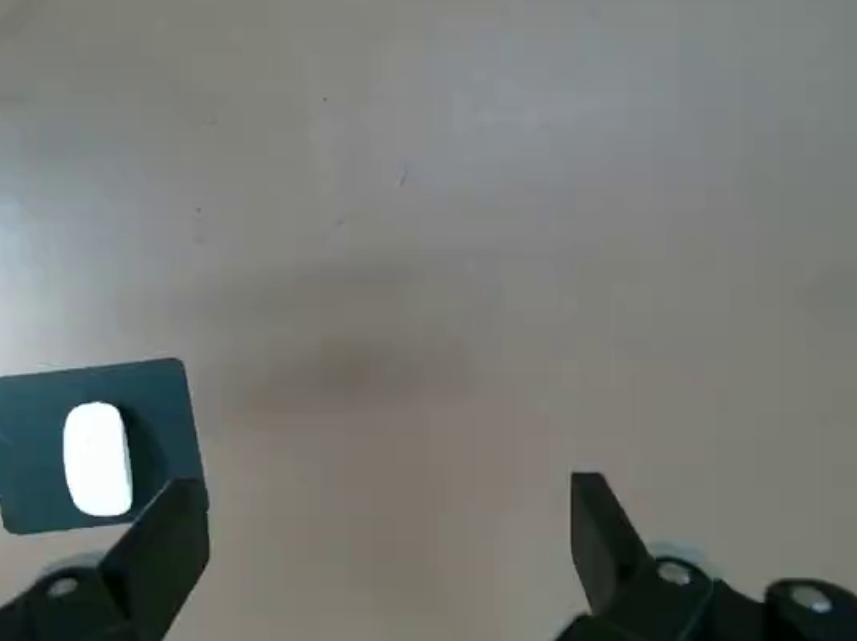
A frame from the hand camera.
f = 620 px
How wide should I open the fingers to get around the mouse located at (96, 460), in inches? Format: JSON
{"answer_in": 2.3}
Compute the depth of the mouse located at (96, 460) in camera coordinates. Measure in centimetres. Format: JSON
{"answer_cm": 57.7}
